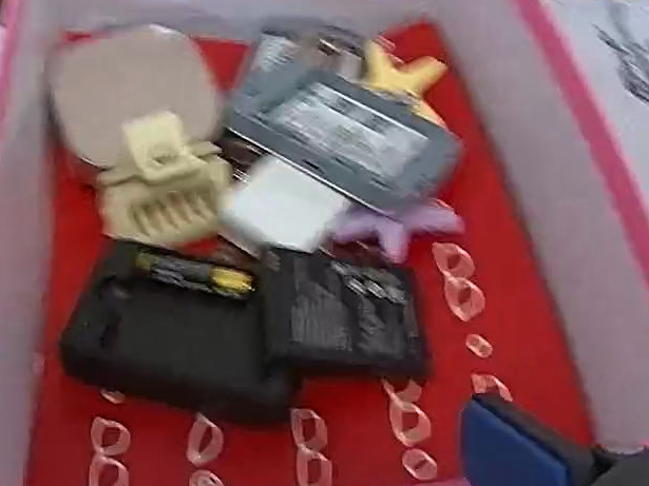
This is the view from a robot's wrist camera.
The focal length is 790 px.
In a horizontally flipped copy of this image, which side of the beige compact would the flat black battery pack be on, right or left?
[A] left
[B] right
A

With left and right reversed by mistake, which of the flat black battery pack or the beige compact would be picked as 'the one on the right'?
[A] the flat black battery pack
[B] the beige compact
B

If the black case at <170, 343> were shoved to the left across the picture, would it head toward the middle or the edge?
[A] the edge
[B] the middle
A

